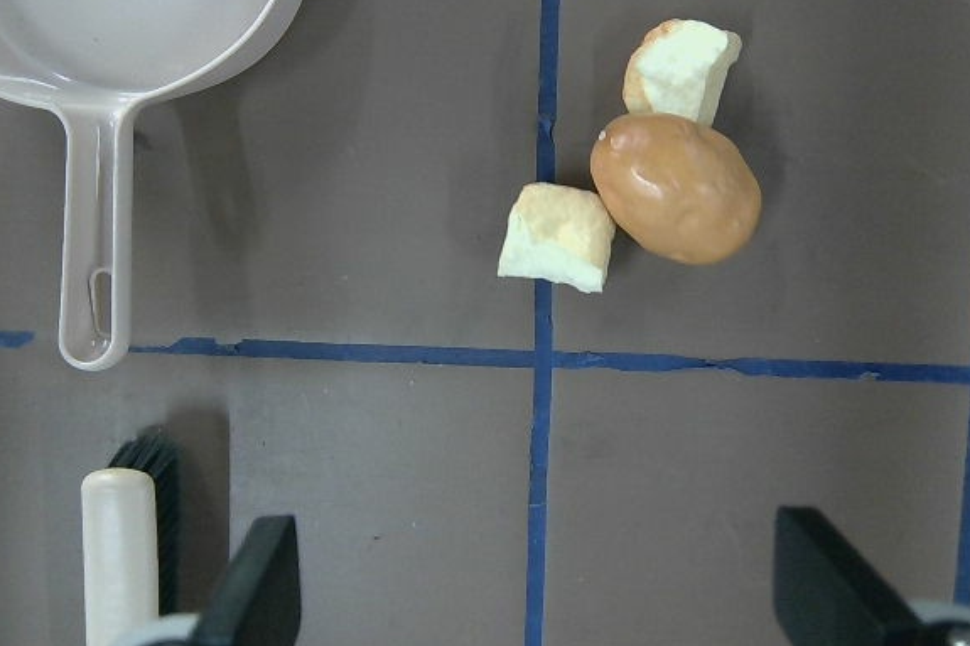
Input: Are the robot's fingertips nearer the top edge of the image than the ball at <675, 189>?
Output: No.
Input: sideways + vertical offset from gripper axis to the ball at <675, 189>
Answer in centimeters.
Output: You'd move 8 cm right and 6 cm up.
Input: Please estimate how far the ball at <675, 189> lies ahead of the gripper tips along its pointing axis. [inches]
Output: Something like 7 in.
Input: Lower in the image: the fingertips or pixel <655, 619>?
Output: Pixel <655, 619> is lower in the image.
